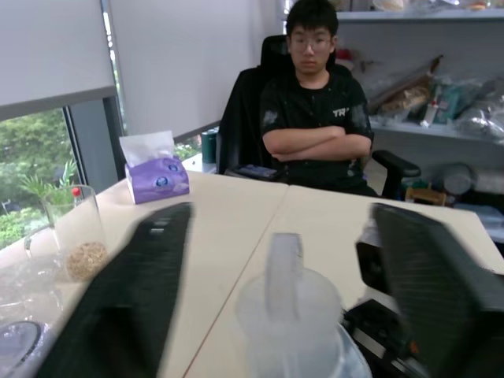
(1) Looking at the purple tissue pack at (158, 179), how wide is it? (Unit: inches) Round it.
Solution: Probably around 3 in.
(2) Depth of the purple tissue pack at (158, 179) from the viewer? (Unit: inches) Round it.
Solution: The depth is 25 in.
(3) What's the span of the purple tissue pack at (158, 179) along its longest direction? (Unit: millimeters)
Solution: About 121 mm, I think.
